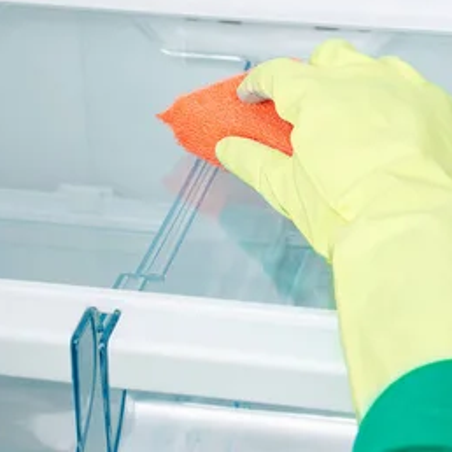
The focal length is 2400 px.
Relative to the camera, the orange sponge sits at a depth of 1.31m.
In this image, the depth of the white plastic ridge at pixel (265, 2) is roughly 1.45m.
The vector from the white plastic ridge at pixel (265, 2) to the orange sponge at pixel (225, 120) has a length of 0.16m.
